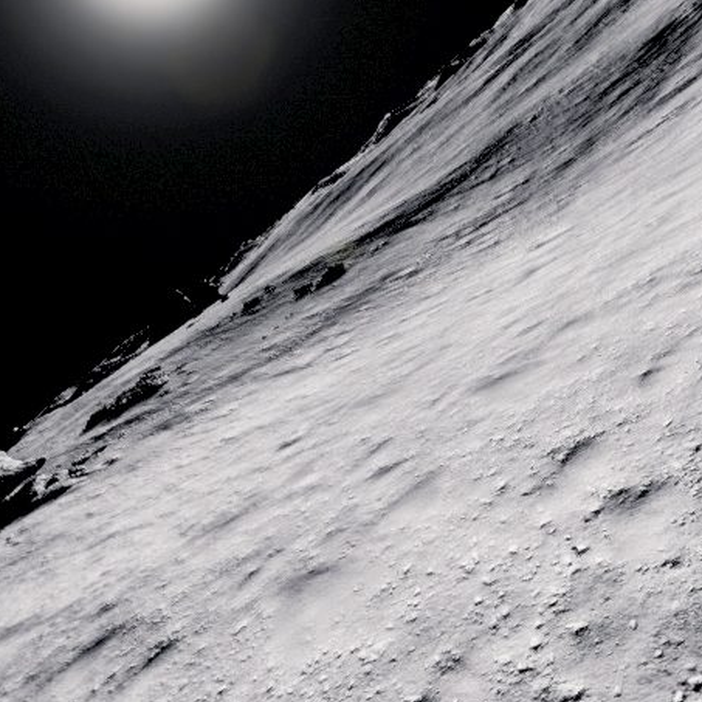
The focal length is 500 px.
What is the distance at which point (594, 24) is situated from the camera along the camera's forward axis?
5429 centimetres

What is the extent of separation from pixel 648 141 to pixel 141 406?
1152 inches

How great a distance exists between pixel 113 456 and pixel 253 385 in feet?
22.7

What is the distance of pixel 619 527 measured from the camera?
12.6 ft

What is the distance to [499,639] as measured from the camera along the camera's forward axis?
3665 millimetres

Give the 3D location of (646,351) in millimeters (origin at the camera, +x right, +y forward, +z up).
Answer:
(3738, 5959, 7)

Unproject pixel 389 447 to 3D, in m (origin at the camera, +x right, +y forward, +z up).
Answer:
(0.68, 8.37, -1.60)

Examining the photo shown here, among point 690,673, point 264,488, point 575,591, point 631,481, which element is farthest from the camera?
point 264,488

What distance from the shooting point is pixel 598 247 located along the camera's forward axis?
11.9m

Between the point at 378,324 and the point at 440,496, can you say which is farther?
the point at 378,324

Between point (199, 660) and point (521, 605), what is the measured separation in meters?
4.16

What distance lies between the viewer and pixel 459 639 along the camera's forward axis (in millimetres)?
3905

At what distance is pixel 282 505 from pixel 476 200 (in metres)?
29.0

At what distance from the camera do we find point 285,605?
5.99m

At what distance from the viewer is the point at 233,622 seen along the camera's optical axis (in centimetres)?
639

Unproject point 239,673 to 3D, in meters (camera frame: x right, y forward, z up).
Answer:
(-1.13, 5.37, -3.34)

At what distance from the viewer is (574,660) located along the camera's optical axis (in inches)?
124

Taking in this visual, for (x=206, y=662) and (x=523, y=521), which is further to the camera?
(x=206, y=662)

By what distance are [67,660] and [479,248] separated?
68.8 ft

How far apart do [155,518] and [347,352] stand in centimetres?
887

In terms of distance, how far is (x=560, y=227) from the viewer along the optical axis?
17.6 metres

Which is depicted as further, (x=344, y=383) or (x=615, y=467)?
(x=344, y=383)

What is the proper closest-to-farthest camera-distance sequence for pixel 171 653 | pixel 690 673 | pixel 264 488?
pixel 690 673 → pixel 171 653 → pixel 264 488
